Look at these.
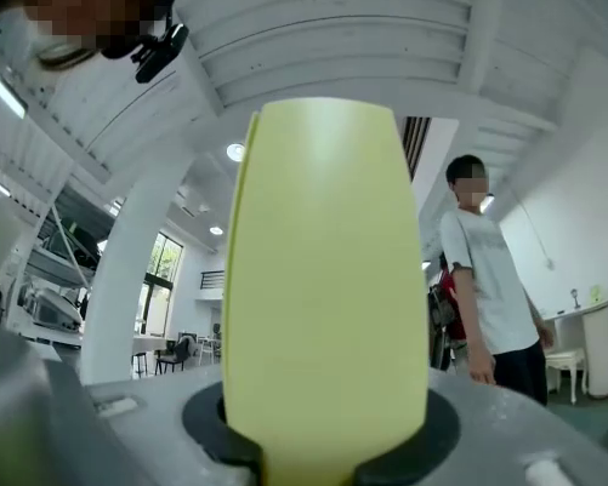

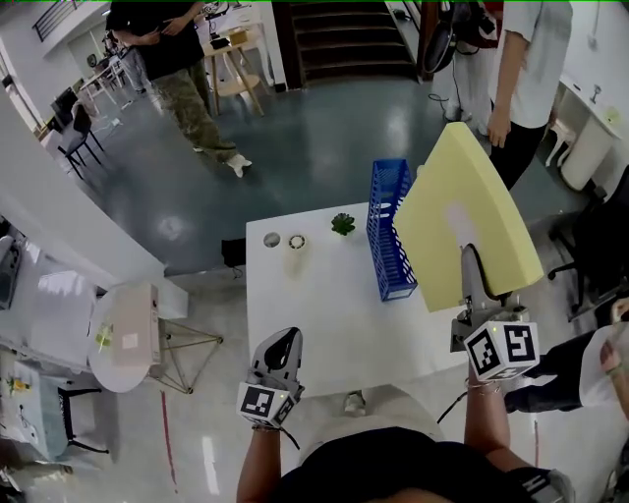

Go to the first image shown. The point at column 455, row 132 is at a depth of 1.15 m.
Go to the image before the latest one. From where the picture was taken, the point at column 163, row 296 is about 6.39 m away.
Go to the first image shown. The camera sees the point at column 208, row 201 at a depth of 7.19 m.
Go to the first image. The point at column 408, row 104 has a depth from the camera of 1.06 m.
